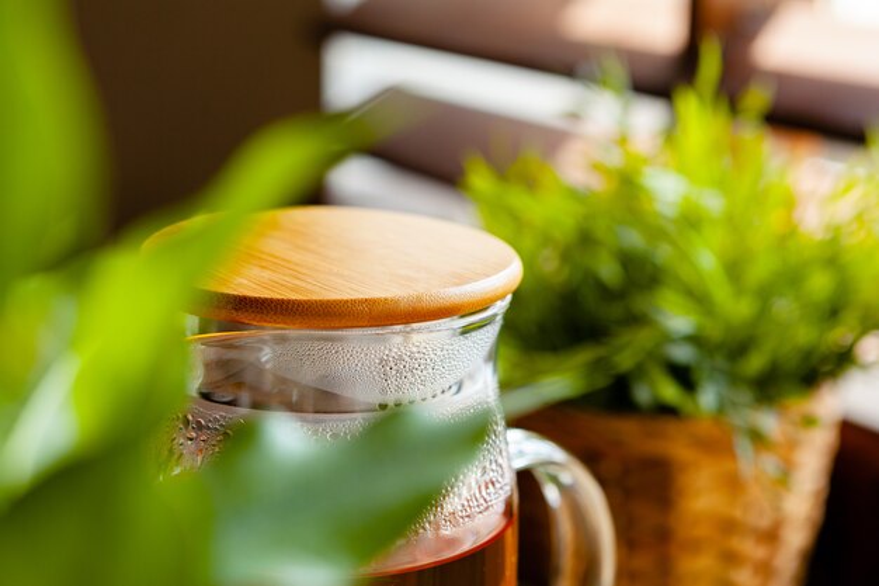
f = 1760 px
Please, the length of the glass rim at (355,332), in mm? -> Somewhere around 81 mm.
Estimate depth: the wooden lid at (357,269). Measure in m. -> 0.447 m from the camera.
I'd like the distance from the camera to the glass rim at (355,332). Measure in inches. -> Somewhere near 16.9 in.
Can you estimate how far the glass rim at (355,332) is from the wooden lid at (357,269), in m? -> ~0.024 m
